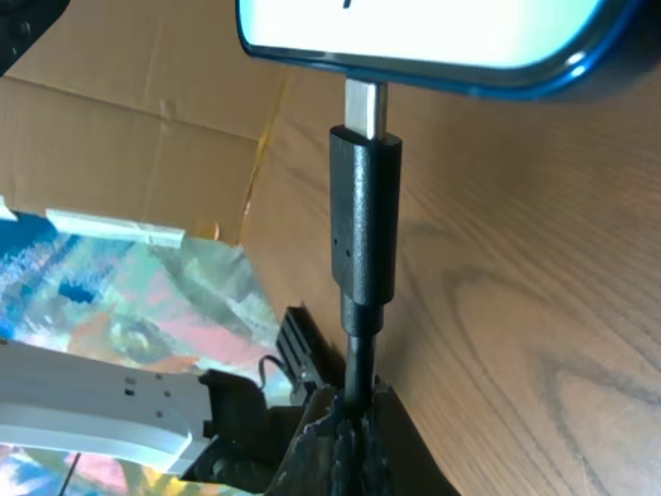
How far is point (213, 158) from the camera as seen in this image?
0.873 metres

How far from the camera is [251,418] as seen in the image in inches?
15.97

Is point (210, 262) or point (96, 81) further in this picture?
point (210, 262)

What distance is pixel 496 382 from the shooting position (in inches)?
13.26

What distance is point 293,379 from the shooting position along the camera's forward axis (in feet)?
1.864

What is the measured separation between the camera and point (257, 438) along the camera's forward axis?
401 millimetres

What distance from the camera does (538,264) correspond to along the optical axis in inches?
12.54

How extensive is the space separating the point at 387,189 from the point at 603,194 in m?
0.258

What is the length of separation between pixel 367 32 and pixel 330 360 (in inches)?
20.20

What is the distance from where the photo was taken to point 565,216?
0.305 metres

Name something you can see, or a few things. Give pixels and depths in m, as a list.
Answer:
- plug [364, 201]: 0.077 m

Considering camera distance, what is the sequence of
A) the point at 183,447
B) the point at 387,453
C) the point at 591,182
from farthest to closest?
the point at 183,447 > the point at 591,182 > the point at 387,453

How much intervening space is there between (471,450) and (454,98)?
288mm

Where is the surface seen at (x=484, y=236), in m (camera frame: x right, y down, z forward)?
(0.117, -0.009, 0.366)

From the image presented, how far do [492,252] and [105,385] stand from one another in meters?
0.296

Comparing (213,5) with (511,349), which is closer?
(511,349)

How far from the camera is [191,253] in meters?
0.976

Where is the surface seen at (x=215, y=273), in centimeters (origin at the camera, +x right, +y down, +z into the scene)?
(-23.7, 5.2, 100.9)
